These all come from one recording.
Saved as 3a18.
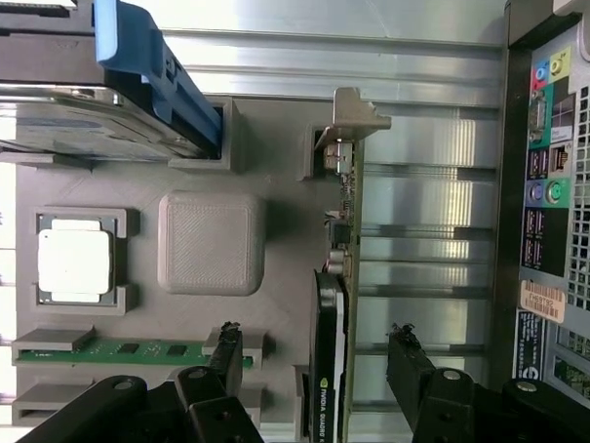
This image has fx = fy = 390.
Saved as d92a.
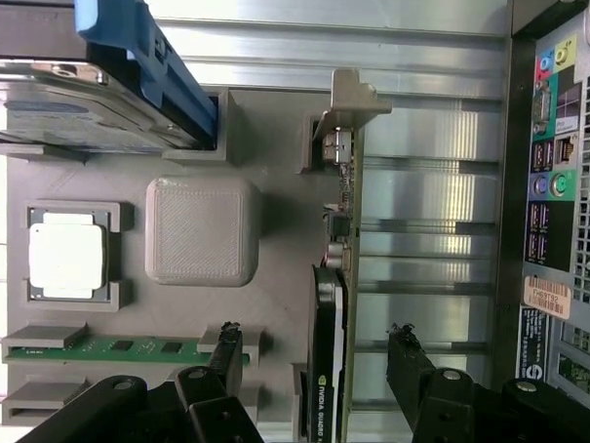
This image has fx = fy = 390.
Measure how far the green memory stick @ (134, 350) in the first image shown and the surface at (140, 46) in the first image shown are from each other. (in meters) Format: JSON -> {"result_m": 0.196}
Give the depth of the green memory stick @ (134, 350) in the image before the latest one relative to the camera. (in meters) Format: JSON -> {"result_m": 0.233}
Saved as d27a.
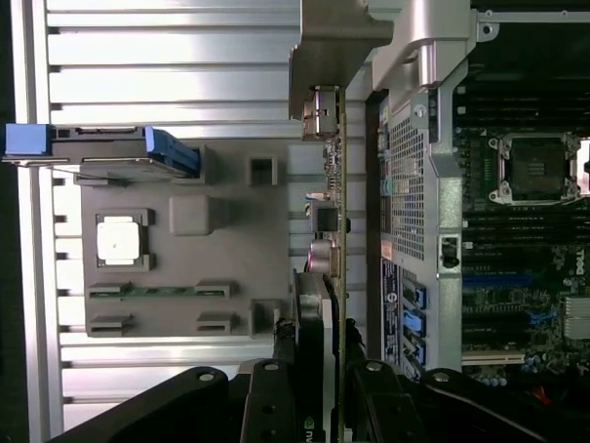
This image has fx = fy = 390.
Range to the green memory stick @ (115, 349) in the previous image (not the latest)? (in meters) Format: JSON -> {"result_m": 0.225}
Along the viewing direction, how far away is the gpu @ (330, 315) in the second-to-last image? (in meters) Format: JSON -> {"result_m": 0.165}
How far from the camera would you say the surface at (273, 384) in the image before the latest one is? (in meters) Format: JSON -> {"result_m": 0.245}
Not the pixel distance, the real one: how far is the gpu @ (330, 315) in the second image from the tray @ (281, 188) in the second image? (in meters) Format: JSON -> {"result_m": 0.099}
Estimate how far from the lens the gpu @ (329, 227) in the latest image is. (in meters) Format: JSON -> {"result_m": 0.141}
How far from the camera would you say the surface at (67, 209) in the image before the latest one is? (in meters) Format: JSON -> {"result_m": 0.225}
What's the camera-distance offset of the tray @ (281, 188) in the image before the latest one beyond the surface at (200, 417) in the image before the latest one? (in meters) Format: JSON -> {"result_m": 0.158}
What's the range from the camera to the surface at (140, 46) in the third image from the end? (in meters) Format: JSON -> {"result_m": 0.091}
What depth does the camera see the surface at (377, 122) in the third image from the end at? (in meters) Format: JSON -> {"result_m": 0.124}
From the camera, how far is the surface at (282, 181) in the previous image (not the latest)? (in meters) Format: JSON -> {"result_m": 0.239}
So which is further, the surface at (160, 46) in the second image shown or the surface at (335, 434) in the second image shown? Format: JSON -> {"result": "surface at (335, 434) in the second image shown"}
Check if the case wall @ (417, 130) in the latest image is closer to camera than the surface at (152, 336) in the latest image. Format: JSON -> {"result": true}
